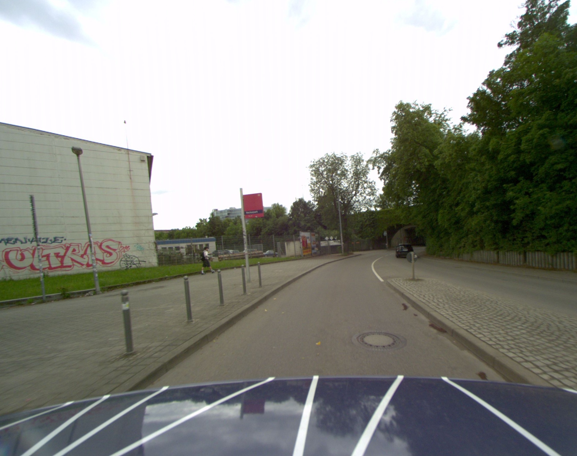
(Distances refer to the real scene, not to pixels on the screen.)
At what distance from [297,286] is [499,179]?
1126 cm

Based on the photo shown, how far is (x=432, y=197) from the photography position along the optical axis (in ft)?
71.5

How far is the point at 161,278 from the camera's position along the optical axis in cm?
1466

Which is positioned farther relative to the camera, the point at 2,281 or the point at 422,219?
the point at 422,219

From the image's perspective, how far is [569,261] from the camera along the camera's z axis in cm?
935

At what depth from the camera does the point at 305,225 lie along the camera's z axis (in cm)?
5341

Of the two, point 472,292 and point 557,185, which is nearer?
point 472,292

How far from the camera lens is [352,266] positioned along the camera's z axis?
1817 centimetres

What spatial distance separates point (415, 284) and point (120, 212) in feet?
65.9

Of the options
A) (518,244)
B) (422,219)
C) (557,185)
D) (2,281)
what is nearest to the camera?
(557,185)

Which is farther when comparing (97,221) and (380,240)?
(380,240)

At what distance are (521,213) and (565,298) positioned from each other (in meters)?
6.48

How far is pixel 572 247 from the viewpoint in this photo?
918 centimetres

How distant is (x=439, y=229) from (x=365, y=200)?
1314 cm

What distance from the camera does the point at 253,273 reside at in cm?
1572

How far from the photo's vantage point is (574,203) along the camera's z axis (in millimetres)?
8501

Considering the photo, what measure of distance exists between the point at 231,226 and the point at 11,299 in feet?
202

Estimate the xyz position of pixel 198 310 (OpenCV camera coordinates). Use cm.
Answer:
(-233, 220, 681)

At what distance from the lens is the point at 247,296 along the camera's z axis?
8.25 m

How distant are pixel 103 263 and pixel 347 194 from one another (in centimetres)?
2558

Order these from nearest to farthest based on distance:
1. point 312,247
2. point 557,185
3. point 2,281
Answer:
1. point 557,185
2. point 2,281
3. point 312,247

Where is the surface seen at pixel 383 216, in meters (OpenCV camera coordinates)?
(19.15, -2.22, 48.28)

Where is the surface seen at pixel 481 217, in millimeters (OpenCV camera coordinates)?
(11082, -597, 13279)
